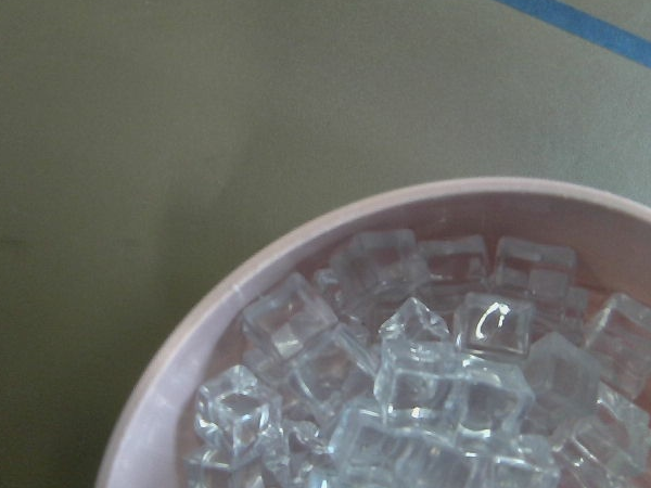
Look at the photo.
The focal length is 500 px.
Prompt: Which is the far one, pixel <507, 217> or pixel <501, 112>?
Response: pixel <501, 112>

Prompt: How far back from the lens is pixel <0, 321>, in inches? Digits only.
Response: 8.2

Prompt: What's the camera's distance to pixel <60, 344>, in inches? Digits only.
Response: 8.3

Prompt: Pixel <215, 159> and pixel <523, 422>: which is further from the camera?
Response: pixel <215, 159>

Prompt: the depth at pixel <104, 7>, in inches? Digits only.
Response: 7.9

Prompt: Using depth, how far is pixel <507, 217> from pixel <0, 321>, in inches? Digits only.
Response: 8.0

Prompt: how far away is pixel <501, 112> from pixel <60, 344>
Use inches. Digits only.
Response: 8.4

